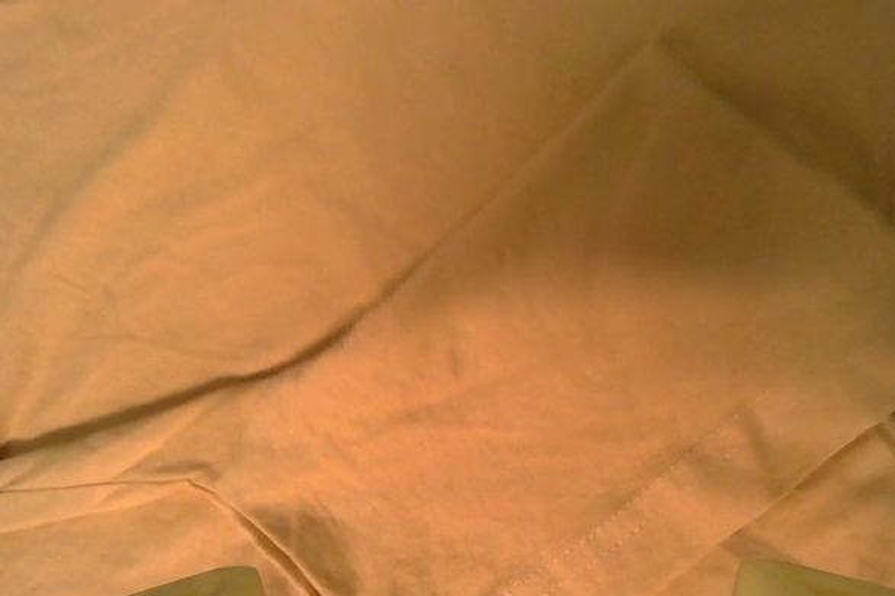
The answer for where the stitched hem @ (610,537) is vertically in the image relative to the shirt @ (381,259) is down.
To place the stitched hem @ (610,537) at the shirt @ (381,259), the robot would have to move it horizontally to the left in the image.
